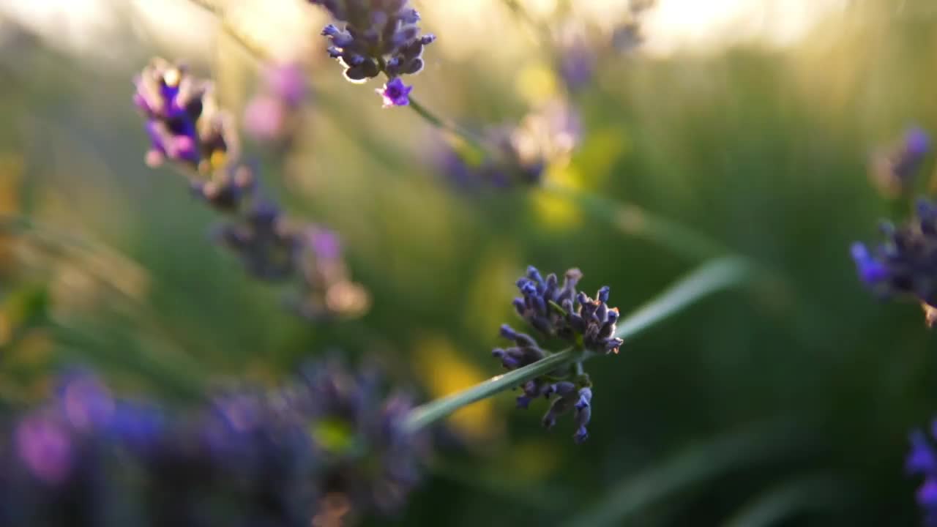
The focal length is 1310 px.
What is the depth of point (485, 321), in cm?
36.8
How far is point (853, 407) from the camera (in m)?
0.347
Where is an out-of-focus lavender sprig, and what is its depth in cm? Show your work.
Position in the image: (241, 189)
Edges: (156, 59), (343, 316)
Size in pixels = √((343 − 156)² + (316 − 59)²) = 318 px
Physical size ≈ 6.6 cm
Depth = focal length × physical size ÷ size in pixels = 1310 × 6.6 ÷ 318 = 27.2 cm
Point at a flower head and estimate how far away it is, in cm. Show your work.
Position in the image: (569, 326)
Edges: (555, 276), (578, 443)
Size in pixels = √((578 − 555)² + (443 − 276)²) = 169 px
Physical size ≈ 2.5 cm
Depth = focal length × physical size ÷ size in pixels = 1310 × 2.5 ÷ 169 = 19.4 cm
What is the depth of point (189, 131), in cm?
24.1
